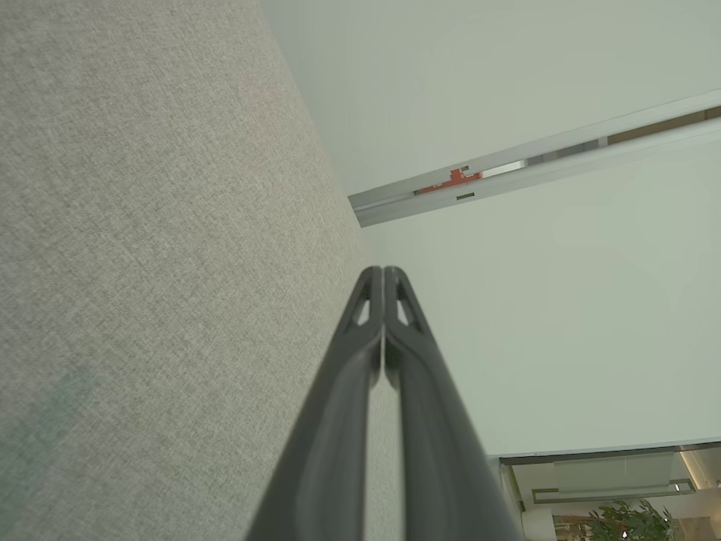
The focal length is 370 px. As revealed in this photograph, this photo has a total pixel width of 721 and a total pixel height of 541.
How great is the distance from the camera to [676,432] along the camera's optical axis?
987 mm

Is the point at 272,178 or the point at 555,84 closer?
the point at 272,178

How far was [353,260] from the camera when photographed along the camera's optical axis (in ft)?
1.303

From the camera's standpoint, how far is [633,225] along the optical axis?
27.10 inches

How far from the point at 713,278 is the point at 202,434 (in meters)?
0.974

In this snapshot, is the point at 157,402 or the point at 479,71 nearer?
the point at 157,402

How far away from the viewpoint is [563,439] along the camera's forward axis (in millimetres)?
1086

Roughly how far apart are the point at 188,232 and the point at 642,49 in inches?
28.00

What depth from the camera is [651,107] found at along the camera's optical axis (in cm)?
57.5

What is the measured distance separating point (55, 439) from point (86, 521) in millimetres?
34

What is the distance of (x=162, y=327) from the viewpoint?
0.560ft

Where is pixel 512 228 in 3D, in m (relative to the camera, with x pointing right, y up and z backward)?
(0.313, 0.086, -0.738)

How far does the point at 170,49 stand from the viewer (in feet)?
0.680

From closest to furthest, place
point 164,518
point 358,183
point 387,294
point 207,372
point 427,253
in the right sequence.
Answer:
point 387,294 → point 164,518 → point 207,372 → point 358,183 → point 427,253

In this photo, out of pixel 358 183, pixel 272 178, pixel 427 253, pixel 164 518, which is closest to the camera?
pixel 164 518

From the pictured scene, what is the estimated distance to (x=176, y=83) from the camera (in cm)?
20.6

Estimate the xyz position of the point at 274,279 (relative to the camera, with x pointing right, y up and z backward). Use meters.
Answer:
(-0.058, -0.006, -0.253)

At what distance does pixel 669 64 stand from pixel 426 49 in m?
0.386

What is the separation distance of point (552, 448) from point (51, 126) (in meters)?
1.349

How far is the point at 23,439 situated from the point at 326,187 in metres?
0.302

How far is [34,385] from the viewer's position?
0.124m

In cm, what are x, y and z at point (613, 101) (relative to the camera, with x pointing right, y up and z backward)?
(42.6, 28.5, -58.2)

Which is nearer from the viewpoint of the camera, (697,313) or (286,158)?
(286,158)
